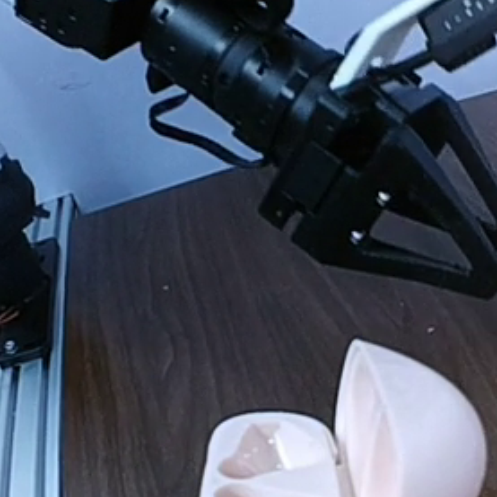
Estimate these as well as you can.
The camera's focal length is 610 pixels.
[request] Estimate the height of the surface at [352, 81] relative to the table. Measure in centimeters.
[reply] 23.2 centimetres
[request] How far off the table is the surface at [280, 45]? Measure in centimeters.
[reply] 24.5 centimetres
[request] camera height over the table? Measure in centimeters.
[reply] 31.9 centimetres
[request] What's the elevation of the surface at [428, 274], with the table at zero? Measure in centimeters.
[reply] 15.8 centimetres
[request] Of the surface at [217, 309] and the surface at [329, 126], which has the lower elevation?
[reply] the surface at [217, 309]
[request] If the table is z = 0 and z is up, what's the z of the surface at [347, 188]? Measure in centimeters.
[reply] 20.1 centimetres
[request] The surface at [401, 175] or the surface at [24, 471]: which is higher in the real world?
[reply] the surface at [401, 175]
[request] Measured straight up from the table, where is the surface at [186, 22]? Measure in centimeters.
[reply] 26.3 centimetres
